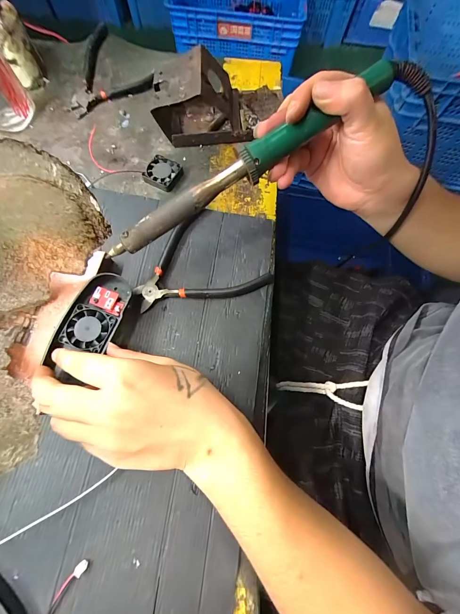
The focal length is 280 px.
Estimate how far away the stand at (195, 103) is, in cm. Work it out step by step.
Edge pixels: (192, 48), (240, 143)
True size across the line of sight ~ 13.6 cm
Size in the image = sqrt((240 - 192)**2 + (143 - 48)**2) = 106 px
Depth = focal length * true size / size in the image = 280 * 13.6 / 106 = 35.9 cm
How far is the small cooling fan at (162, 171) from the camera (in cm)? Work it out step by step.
Edge pixels: (147, 164), (178, 180)
True size across the line of sight ~ 4.6 cm
Size in the image = sqrt((178 - 147)**2 + (180 - 164)**2) = 35 px
Depth = focal length * true size / size in the image = 280 * 4.6 / 35 = 36.8 cm
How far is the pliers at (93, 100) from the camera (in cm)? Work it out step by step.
Edge pixels: (103, 23), (79, 118)
True size across the line of sight ~ 14.2 cm
Size in the image = sqrt((103 - 79)**2 + (118 - 23)**2) = 98 px
Depth = focal length * true size / size in the image = 280 * 14.2 / 98 = 40.6 cm
